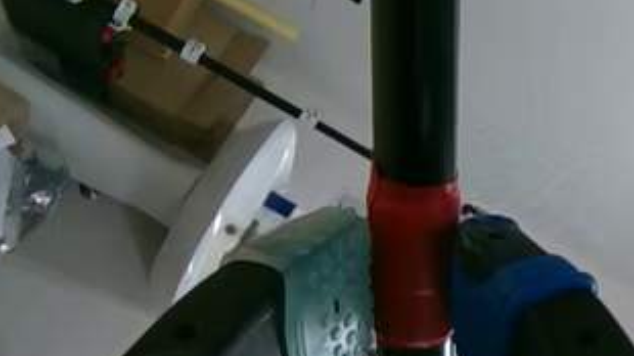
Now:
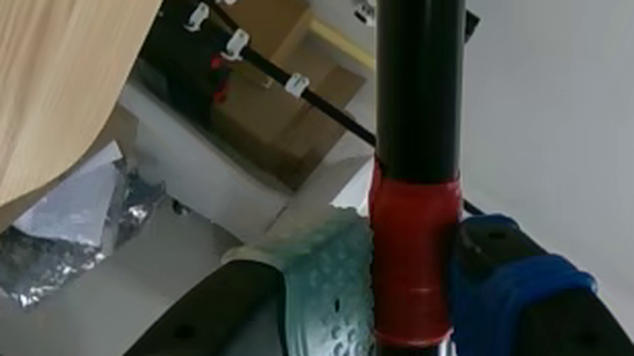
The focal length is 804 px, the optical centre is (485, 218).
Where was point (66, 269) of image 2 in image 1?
out of view
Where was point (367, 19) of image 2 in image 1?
out of view
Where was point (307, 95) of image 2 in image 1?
[206, 61]
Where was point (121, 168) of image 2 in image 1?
[17, 154]
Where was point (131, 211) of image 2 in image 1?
[34, 198]
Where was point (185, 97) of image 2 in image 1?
[79, 74]
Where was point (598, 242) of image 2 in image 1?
[520, 188]
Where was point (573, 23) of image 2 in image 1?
out of view
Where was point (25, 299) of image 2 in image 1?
out of view
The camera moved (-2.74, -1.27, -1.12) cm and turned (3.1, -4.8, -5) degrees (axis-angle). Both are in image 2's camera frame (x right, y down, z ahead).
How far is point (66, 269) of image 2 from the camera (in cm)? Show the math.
Match in image 1: out of view, so can't triangulate
Estimated depth ~ 189.3 cm
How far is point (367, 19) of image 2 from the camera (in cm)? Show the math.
Match in image 1: out of view, so can't triangulate
Estimated depth ~ 184.9 cm
